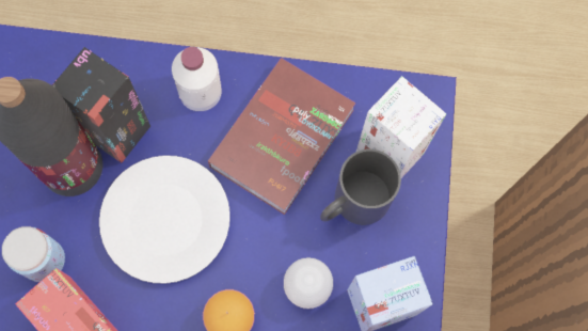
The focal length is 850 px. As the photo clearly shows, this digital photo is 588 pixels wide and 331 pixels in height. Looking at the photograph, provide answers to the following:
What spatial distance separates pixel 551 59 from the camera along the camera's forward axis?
6.891 ft

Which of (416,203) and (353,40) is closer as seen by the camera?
(416,203)

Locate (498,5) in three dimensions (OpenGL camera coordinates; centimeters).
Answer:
(51.9, 40.3, -213.8)

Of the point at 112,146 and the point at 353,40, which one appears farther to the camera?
the point at 353,40

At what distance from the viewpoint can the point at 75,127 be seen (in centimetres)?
106.3

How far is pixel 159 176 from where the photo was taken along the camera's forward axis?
1221 mm

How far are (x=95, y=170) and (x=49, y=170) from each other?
114mm

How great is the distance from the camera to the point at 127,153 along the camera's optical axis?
1229mm

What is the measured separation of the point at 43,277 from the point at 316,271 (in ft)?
1.195

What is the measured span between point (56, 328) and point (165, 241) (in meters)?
0.190

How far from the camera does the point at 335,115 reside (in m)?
1.227

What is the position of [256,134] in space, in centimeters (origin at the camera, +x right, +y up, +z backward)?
(-5.3, 4.5, -121.8)

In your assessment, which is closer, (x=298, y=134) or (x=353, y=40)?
(x=298, y=134)

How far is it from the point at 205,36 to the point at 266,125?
36.73 inches

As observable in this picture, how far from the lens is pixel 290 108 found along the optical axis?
1.229 meters

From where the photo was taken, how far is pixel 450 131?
1.257 metres

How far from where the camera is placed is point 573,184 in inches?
56.21
